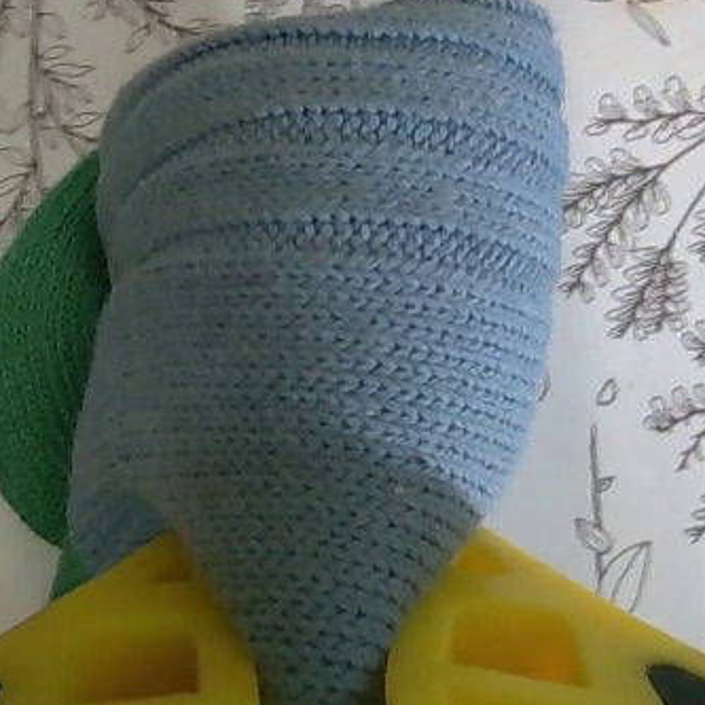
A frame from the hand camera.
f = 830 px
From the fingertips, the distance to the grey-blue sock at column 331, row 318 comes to 0.039 meters.
